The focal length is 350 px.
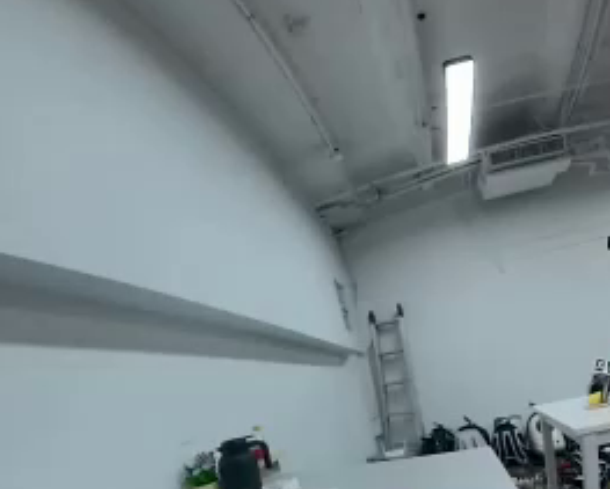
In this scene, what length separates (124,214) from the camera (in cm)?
102.7

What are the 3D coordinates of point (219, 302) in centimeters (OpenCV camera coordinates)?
(-32.7, 21.1, 131.3)

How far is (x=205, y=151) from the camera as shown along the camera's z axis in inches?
70.25

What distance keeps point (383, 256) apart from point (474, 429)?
6.877 feet

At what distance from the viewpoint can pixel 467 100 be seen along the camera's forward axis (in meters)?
2.434

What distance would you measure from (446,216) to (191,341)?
3.488 m

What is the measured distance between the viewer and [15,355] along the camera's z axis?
630 mm

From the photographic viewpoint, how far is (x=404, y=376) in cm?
343.9

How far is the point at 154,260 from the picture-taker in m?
1.068

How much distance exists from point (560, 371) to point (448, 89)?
8.898 feet

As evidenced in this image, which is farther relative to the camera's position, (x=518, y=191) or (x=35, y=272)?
(x=518, y=191)

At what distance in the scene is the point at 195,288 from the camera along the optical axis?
1210mm

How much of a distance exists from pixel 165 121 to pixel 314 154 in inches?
68.52

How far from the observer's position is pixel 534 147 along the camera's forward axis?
3.431 meters

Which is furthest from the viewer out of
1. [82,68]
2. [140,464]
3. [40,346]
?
[82,68]

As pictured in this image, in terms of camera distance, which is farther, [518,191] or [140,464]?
[518,191]

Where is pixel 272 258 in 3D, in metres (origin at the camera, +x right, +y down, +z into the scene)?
(-0.185, 0.075, 2.061)

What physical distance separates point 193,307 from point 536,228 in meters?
3.786

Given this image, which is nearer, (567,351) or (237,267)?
(237,267)

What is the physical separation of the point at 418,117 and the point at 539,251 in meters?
1.875

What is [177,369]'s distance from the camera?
1.133 m

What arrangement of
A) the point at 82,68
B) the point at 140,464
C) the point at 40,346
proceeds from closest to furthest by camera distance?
the point at 40,346
the point at 140,464
the point at 82,68

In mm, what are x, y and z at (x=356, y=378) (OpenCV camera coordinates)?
(540, 1306, 3331)
